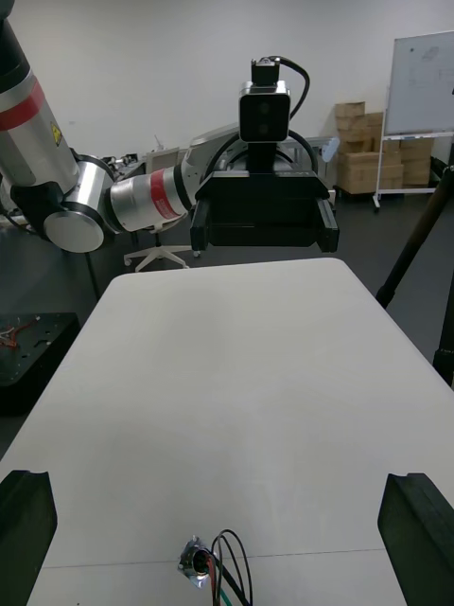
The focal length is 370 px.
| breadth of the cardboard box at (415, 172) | 31 cm |
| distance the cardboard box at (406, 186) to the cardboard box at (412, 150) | 43 cm |
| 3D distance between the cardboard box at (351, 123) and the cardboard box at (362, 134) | 21 cm |
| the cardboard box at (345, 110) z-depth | 478 cm |
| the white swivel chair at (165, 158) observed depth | 312 cm |
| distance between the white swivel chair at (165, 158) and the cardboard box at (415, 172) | 338 cm |
